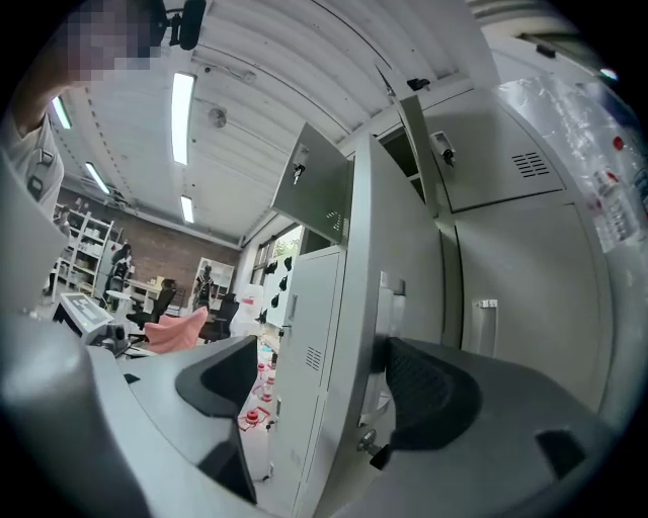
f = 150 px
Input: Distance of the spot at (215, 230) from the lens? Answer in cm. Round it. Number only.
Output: 405
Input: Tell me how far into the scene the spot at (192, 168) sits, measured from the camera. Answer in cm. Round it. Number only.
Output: 181
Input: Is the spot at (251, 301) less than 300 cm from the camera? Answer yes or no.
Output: yes
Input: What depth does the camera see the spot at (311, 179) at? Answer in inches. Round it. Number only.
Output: 17
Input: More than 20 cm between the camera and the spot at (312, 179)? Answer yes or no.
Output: yes
